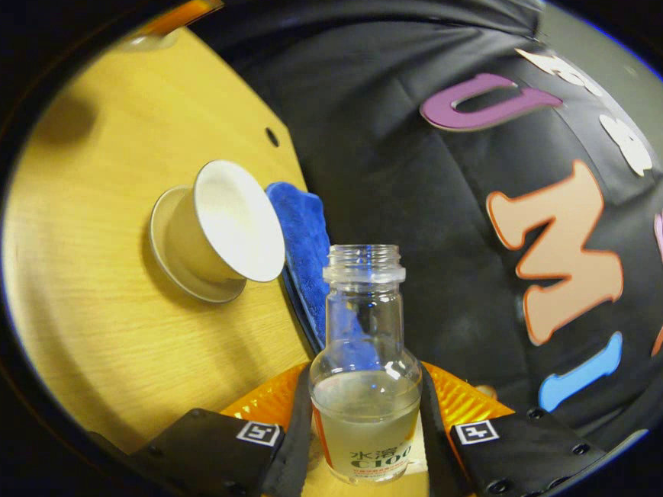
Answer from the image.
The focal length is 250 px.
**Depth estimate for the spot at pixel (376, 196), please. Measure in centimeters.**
Estimated at 48.8 cm.

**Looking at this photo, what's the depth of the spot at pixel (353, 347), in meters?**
I'd say 0.102 m.

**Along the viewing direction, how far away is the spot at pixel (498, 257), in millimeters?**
I'd say 382 mm.

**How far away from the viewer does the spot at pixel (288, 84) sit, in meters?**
0.571 m, roughly.

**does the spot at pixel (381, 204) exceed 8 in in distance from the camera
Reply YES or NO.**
YES

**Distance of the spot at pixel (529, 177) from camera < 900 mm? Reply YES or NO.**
YES

